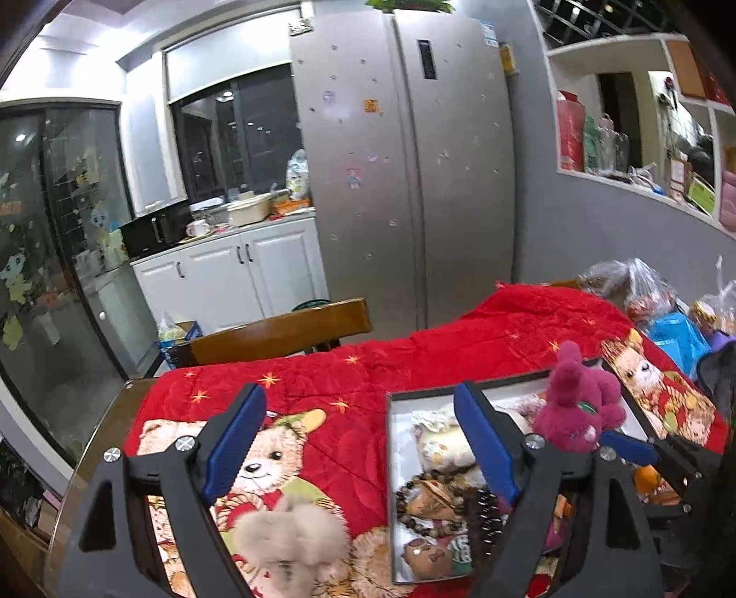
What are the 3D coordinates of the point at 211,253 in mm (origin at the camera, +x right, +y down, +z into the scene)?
(-885, -325, 1488)

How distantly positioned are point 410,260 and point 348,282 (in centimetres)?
28.4

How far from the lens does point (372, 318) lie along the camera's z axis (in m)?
1.326

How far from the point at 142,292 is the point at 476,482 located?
83.58 inches

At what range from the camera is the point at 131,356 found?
149.2 cm

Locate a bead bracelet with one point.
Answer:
(428, 506)

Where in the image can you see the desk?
(99, 428)

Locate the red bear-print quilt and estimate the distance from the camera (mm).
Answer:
(377, 377), 386 mm

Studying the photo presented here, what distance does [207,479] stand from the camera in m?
0.062

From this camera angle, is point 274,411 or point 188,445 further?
point 274,411

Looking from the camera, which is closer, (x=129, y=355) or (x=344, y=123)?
(x=344, y=123)

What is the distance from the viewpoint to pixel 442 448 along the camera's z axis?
218 millimetres

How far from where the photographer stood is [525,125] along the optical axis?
2.910ft

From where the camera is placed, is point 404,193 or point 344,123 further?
point 404,193

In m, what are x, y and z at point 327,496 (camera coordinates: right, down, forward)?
(-0.034, 0.192, 0.242)

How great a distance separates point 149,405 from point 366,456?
0.369 meters

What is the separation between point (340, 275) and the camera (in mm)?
1214

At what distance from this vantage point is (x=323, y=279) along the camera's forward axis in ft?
5.390

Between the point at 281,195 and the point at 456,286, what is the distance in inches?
45.94

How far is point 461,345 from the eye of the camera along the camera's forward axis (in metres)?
0.418

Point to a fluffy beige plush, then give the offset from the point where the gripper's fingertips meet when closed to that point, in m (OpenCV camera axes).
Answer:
(290, 538), offset (-0.054, 0.144, 0.030)
